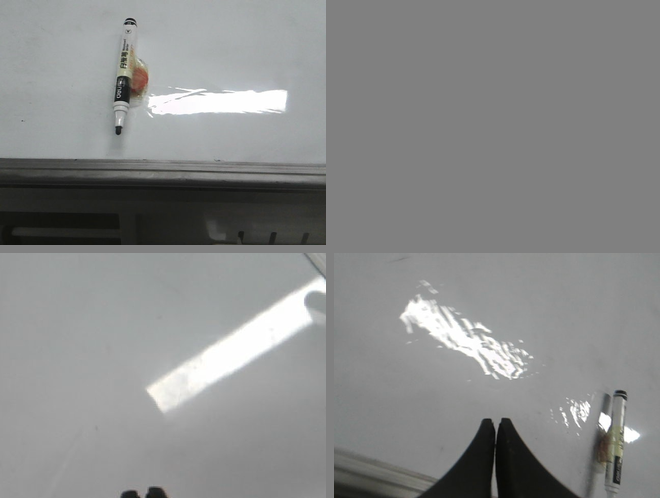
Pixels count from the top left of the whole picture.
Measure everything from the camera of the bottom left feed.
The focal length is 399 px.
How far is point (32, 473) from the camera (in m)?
0.285
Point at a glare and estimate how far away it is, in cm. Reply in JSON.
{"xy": [238, 353], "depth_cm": 24.7}
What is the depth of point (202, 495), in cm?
23.7
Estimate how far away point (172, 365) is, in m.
0.262
